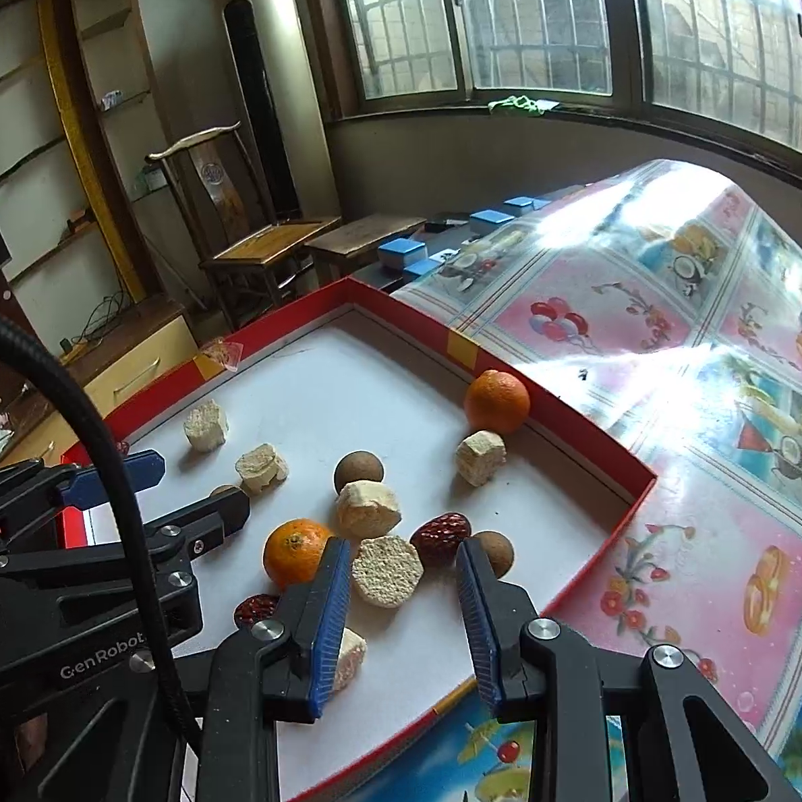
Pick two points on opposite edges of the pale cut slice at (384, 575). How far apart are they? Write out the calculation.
Physical span ≈ 3.1 cm
Opposite edges: (373, 606), (399, 536)
Apparent span = √((399 − 373)² + (606 − 536)²) = 75 px
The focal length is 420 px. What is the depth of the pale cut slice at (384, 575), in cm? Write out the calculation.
Depth = focal length × physical span ÷ apparent span = 420 × 3.1 ÷ 75 = 17.4 cm
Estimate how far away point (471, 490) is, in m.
0.204
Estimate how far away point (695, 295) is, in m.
0.280
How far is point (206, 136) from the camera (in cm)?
111.6
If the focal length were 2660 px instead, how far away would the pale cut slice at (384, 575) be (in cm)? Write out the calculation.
Depth = focal length × physical span ÷ apparent span = 2660 × 3.1 ÷ 75 = 109.9 cm
